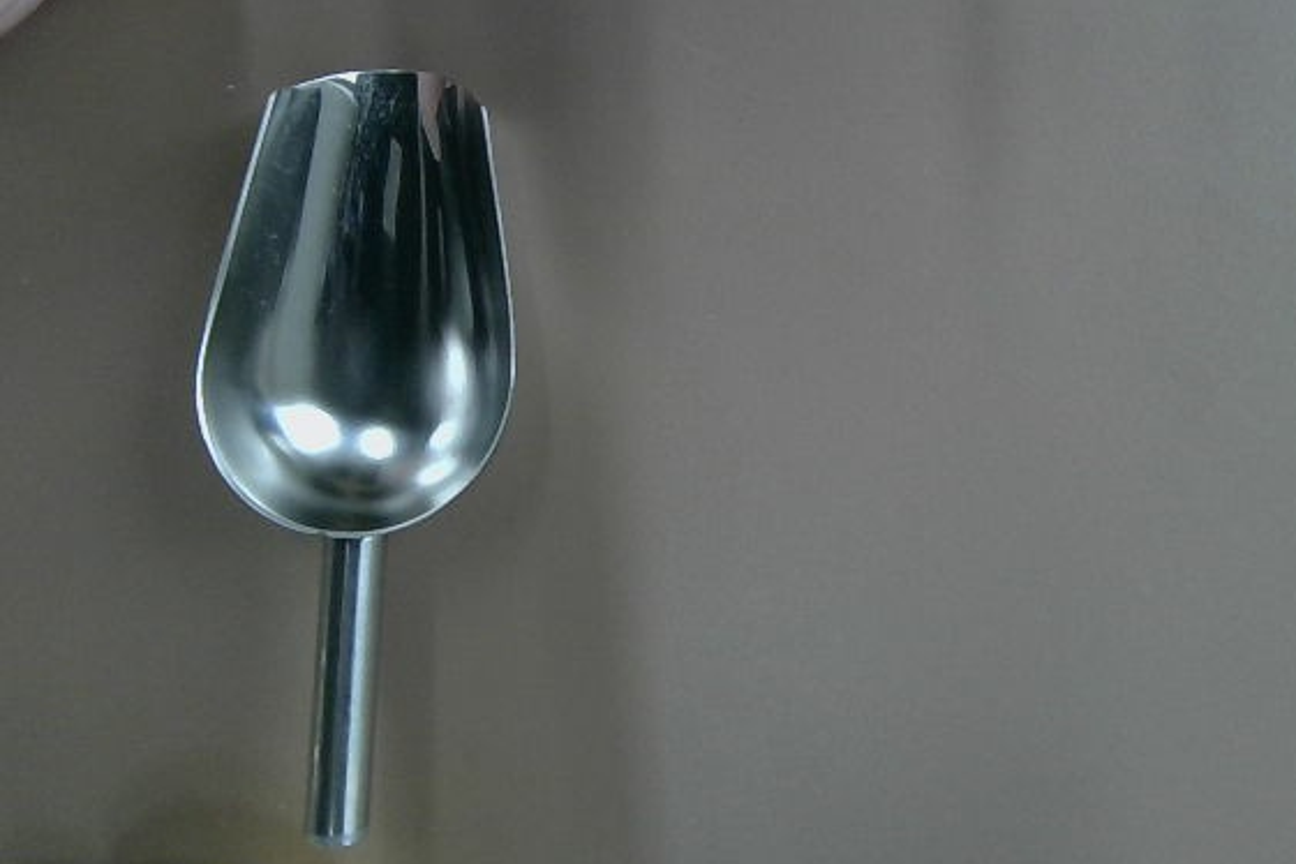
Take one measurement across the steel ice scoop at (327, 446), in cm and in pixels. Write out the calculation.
Actual size: about 8.5 cm
Edge pixels: (198, 414), (469, 482)
Size in pixels = sqrt((469 - 198)^2 + (482 - 414)^2) = 279 px
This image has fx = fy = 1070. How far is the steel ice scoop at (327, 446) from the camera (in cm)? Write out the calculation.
Distance = focal length * actual size / size in pixels = 1070 * 8.5 / 279 = 32.6 cm
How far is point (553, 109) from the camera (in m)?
0.352
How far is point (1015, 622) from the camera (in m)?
0.362
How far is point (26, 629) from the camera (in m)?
0.378
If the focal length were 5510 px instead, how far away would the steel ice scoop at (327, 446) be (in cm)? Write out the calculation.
Distance = focal length * actual size / size in pixels = 5510 * 8.5 / 279 = 167.9 cm
